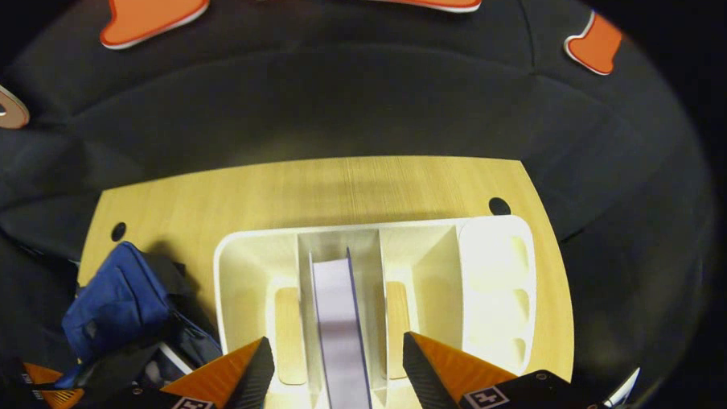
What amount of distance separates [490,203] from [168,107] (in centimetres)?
59.8

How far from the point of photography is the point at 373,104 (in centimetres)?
35.8

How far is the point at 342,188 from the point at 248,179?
190 millimetres

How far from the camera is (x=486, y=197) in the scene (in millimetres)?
496

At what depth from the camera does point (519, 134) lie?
455 millimetres

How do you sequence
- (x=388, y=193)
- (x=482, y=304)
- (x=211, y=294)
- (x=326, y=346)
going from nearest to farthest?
(x=326, y=346) < (x=482, y=304) < (x=211, y=294) < (x=388, y=193)

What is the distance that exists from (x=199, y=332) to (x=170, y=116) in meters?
0.361

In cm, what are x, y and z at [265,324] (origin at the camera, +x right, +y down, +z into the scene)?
(-14.7, 20.7, 33.6)

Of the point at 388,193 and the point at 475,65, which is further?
the point at 388,193

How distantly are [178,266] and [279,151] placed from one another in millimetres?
305

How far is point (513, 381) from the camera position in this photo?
65 mm

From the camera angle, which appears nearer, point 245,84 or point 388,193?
point 245,84

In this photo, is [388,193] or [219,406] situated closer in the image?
[219,406]

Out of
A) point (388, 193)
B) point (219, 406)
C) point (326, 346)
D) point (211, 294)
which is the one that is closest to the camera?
point (219, 406)

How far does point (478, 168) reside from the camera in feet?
1.741

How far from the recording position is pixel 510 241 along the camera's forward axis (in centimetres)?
26.7

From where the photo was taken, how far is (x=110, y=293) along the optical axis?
0.232 metres

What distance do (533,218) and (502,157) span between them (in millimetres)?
174

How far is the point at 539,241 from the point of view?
18.14 inches

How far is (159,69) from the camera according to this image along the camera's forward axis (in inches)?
7.70

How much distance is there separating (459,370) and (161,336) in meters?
0.378

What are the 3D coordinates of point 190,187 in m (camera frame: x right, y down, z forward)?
(-0.354, -0.052, 0.450)

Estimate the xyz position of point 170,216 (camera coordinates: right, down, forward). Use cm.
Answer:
(-38.5, 1.5, 41.5)
